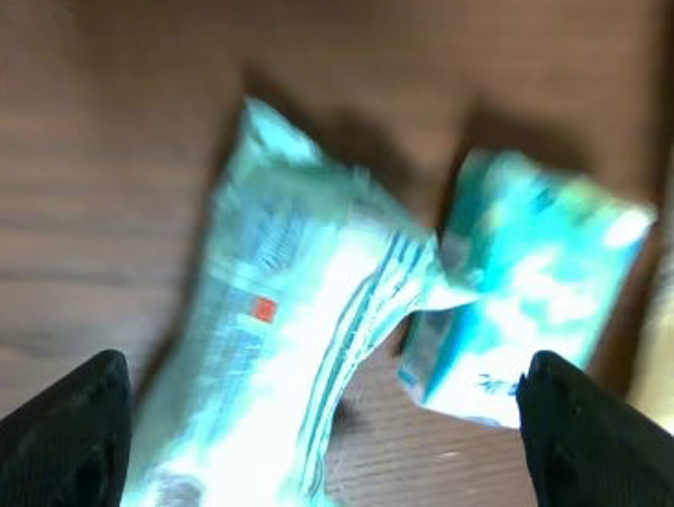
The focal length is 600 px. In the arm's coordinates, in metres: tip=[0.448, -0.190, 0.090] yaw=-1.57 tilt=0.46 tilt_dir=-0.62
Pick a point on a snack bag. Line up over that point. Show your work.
Snack bag: pixel (544, 238)
Spot straight below the gripper: (256, 293)
Offset right in the picture ≈ 0.079 m
Offset up in the picture ≈ 0.011 m
Picture right, in the arm's axes = (cos(yaw), sin(yaw)) = (cos(-1.57), sin(-1.57)) = (0.001, -1.000)
Picture up, in the arm's axes = (-sin(yaw), cos(yaw)) = (1.000, 0.001)
Move = offset right × picture right + offset up × picture up = 0.079 × (0.001, -1.000) + 0.011 × (1.000, 0.001) = (0.011, -0.079) m
Goal = tip + move = (0.448, -0.190) + (0.011, -0.079) = (0.459, -0.269) m
Distance to move = √(0.011² + (-0.079)²) = 0.080 m
Already lined up (within 0.02 m)? 0.080 ≥ 0.02, so no
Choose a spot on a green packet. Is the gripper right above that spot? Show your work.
Green packet: pixel (323, 268)
Spot straight below the gripper: (256, 293)
Offset right in the picture ≈ 0.016 m
Offset up in the picture ≈ 0.006 m
Picture right, in the arm's axes = (cos(yaw), sin(yaw)) = (cos(-1.57), sin(-1.57)) = (0.001, -1.000)
Picture up, in the arm's axes = (-sin(yaw), cos(yaw)) = (1.000, 0.001)
Move = offset right × picture right + offset up × picture up = 0.016 × (0.001, -1.000) + 0.006 × (1.000, 0.001) = (0.006, -0.016) m
Goal = tip + move = (0.448, -0.190) + (0.006, -0.016) = (0.454, -0.206) m
Distance to move = √(0.006² + (-0.016)²) = 0.017 m
Lined up (within 0.02 m)? 0.017 < 0.02, so yes
